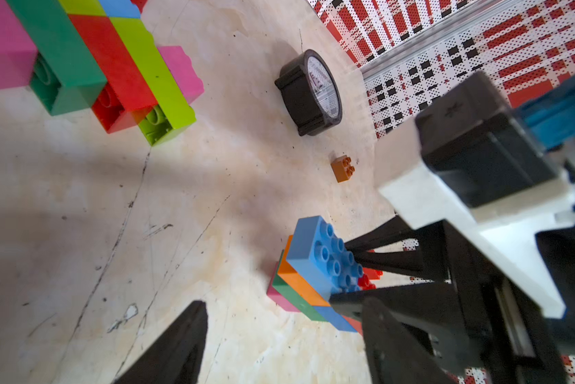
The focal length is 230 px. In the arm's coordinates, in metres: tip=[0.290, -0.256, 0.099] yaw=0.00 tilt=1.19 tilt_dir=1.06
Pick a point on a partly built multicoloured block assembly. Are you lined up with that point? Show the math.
Partly built multicoloured block assembly: pixel (54, 33)
Going straight down, the gripper lands at: (173, 310)
Offset right in the image: about -0.099 m
Offset up in the image: about 0.105 m
Image right, in the arm's axes = (cos(yaw), sin(yaw)) = (cos(0.00), sin(0.00)) = (1.000, 0.000)
Image up, in the arm's axes = (-sin(yaw), cos(yaw)) = (0.000, 1.000)
Move = offset right * image right + offset up * image up = -0.099 * (1.000, 0.000) + 0.105 * (0.000, 1.000) = (-0.099, 0.105) m
Target = tip + move = (0.290, -0.256) + (-0.099, 0.105) = (0.191, -0.151) m
Distance to move = sqrt((-0.099)^2 + 0.105^2) = 0.144 m
Lined up (within 0.02 m)? 0.144 >= 0.02, so no
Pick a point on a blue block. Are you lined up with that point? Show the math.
Blue block: pixel (127, 11)
Going straight down, the gripper lands at: (173, 310)
Offset right in the image: about -0.080 m
Offset up in the image: about 0.145 m
Image right, in the arm's axes = (cos(yaw), sin(yaw)) = (cos(0.00), sin(0.00)) = (1.000, 0.000)
Image up, in the arm's axes = (-sin(yaw), cos(yaw)) = (0.000, 1.000)
Move = offset right * image right + offset up * image up = -0.080 * (1.000, 0.000) + 0.145 * (0.000, 1.000) = (-0.080, 0.145) m
Target = tip + move = (0.290, -0.256) + (-0.080, 0.145) = (0.210, -0.111) m
Distance to move = sqrt((-0.080)^2 + 0.145^2) = 0.166 m
Lined up (within 0.02 m)? 0.166 >= 0.02, so no
